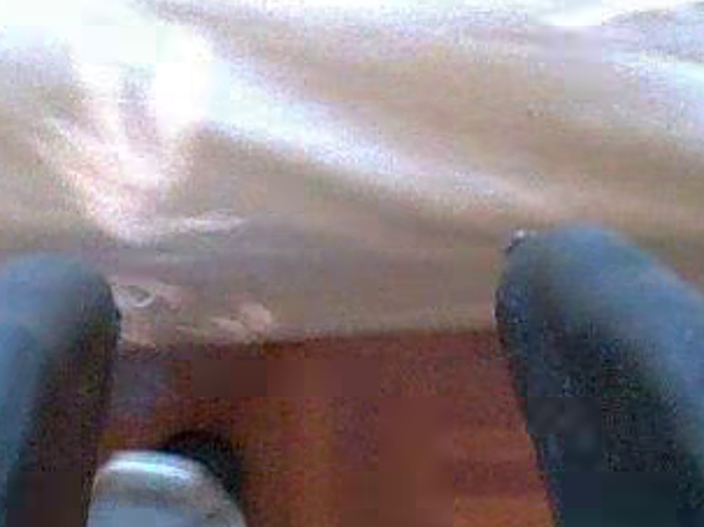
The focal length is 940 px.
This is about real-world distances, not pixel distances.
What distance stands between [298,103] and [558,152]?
0.246 feet

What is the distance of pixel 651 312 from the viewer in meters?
0.075

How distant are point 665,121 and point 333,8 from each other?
0.095 m

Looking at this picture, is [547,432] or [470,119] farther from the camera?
[470,119]

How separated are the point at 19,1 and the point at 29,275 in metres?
0.187

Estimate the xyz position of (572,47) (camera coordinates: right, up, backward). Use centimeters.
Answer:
(5.7, 5.6, -25.0)

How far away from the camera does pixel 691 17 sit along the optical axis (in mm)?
246

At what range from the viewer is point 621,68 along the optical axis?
251 millimetres

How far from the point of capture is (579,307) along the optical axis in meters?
0.082

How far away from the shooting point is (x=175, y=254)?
0.304 m

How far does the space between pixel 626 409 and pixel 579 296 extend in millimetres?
15

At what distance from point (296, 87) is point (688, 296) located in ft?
0.658

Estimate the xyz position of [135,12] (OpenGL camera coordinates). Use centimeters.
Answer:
(-5.9, 6.7, -25.3)

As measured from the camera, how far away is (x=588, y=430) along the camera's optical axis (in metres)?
0.078

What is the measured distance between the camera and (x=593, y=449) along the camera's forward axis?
7.7 cm

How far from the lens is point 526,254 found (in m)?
0.098

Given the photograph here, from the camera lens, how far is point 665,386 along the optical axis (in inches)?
2.66

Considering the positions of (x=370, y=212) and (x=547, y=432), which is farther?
(x=370, y=212)

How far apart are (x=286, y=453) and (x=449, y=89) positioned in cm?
45.3

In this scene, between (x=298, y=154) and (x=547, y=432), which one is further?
(x=298, y=154)

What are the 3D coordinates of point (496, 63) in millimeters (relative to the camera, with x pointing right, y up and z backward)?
(38, 53, -256)
